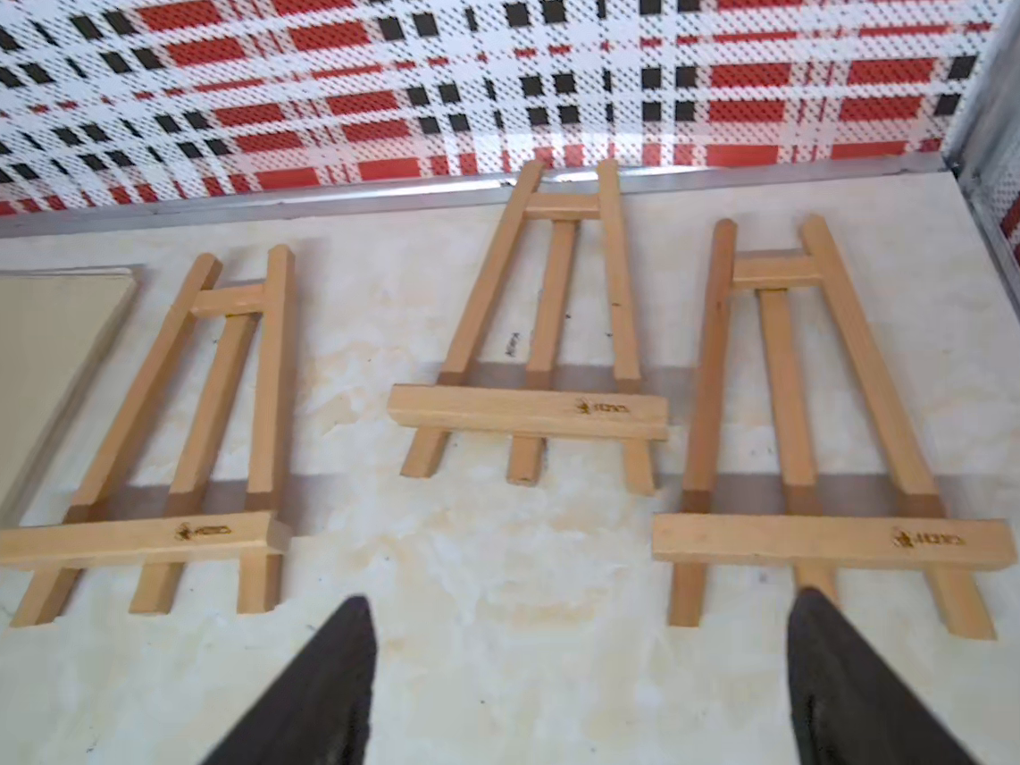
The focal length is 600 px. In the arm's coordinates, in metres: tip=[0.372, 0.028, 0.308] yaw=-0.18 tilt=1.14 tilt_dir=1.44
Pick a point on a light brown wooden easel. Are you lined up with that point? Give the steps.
Light brown wooden easel: at (808, 540)
Spot straight below the gripper: (628, 762)
Gap right in the image ~ 0.105 m
Gap up in the image ~ 0.090 m
Image right, in the arm's axes = (cos(yaw), sin(yaw)) = (cos(-0.18), sin(-0.18)) = (0.984, -0.179)
Image up, in the arm's axes = (-sin(yaw), cos(yaw)) = (0.179, 0.984)
Move = gap right * image right + gap up * image up = 0.105 * (0.984, -0.179) + 0.090 * (0.179, 0.984) = (0.119, 0.070) m
New position = tip + move = (0.372, 0.028) + (0.119, 0.070) = (0.491, 0.098) m
Distance to move = sqrt(0.119**2 + 0.070**2) = 0.138 m
Lined up (within 0.02 m)? 0.138 >= 0.02, so no
